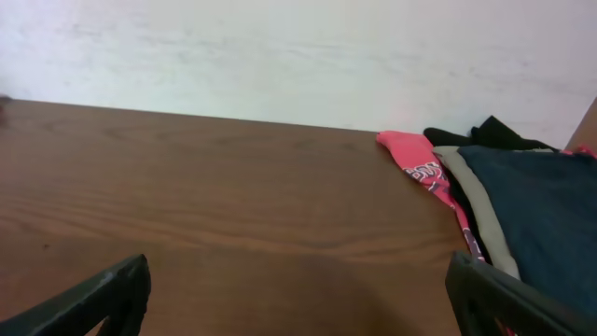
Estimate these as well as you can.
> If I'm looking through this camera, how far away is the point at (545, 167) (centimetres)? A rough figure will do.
roughly 43 cm
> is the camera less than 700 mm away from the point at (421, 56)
yes
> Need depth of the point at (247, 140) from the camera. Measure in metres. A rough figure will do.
roughly 0.54 m
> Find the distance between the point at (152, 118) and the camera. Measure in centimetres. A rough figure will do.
roughly 59 cm
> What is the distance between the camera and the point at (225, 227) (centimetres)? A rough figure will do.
roughly 35 cm
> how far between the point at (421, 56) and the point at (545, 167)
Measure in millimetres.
roughly 262 mm
